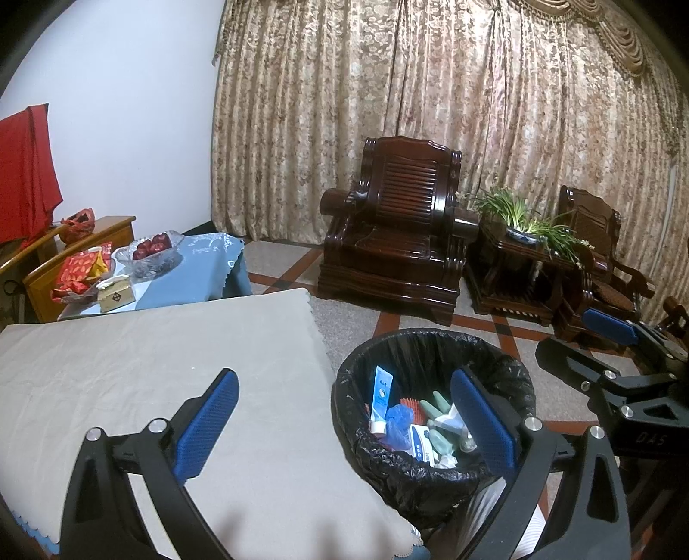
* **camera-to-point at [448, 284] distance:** 1.32 m
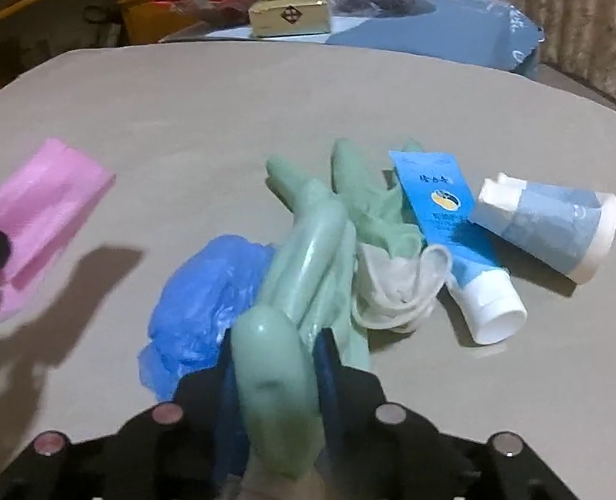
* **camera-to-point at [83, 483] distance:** 0.06 m
